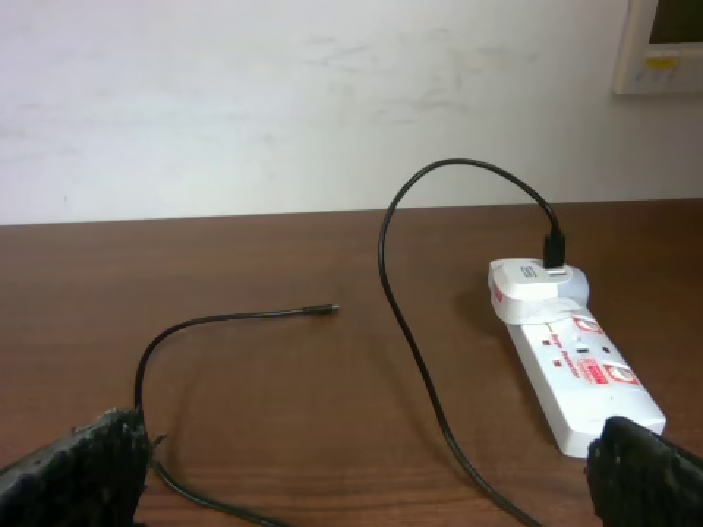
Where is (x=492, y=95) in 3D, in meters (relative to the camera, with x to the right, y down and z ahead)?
(0.170, -0.201, 0.559)

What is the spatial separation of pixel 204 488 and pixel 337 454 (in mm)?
80

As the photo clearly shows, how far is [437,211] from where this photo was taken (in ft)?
2.031

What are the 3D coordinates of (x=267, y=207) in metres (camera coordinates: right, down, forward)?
(-0.109, -0.074, 0.626)

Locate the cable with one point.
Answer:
(419,357)

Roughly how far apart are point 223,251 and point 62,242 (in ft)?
0.673

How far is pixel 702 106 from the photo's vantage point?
1.863 ft

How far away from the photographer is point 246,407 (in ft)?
1.099

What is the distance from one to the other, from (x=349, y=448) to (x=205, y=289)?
0.243 m

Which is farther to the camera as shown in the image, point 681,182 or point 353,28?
point 681,182

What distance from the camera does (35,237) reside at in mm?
597

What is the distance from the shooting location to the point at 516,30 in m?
0.524

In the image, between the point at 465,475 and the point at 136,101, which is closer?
the point at 465,475

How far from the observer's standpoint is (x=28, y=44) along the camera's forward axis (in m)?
0.528

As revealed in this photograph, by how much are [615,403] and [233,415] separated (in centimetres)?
24.9

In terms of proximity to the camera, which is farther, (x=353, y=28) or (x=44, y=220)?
(x=44, y=220)

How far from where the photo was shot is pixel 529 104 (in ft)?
1.851

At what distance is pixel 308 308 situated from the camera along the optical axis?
1.425 ft
